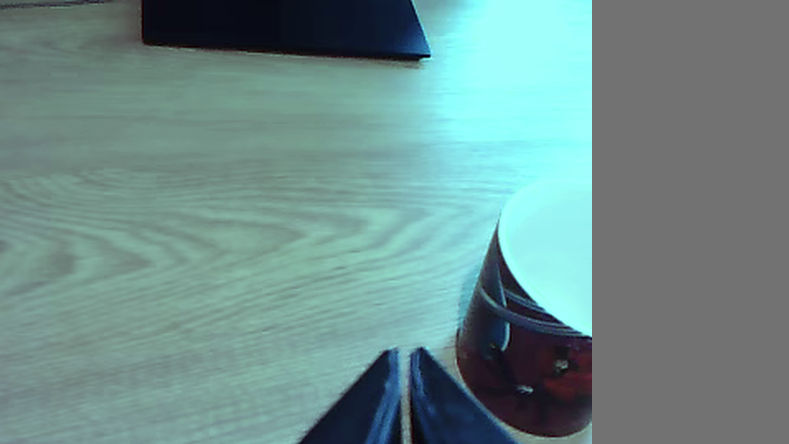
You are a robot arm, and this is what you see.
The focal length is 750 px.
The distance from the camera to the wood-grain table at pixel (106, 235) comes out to 0.354 meters.
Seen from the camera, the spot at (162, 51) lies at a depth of 0.452 meters.
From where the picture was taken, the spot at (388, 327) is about 0.339 meters away.
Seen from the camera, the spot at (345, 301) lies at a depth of 0.346 meters.
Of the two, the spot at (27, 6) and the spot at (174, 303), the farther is the spot at (27, 6).
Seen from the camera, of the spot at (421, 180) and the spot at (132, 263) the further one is the spot at (421, 180).
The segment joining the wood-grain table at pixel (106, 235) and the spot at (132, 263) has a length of 0.020 meters.
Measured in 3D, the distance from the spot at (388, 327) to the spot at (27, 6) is 0.296 meters.
